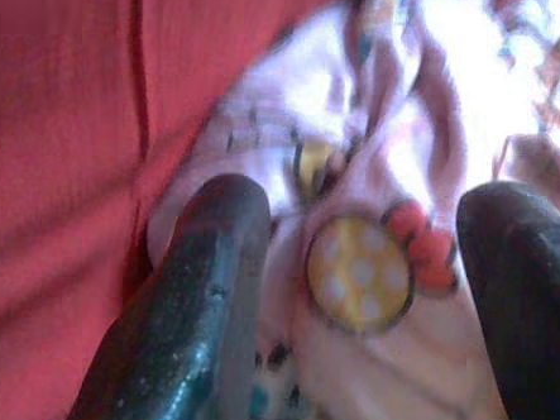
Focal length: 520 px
Q: Which sits closer to the camera, the surface at (287,94) or the surface at (355,339), in this frame?
A: The surface at (355,339)
Q: Which is the closer of the two, the surface at (545,0) or the surface at (57,218)?
A: The surface at (57,218)
Q: Estimate the distance between the camera and the surface at (311,352). Report lengths in centimeters. Roughly is fine.
A: 30 centimetres
Q: For this photo, is the surface at (41,216) or the surface at (245,229) closer to the camera?
A: The surface at (245,229)
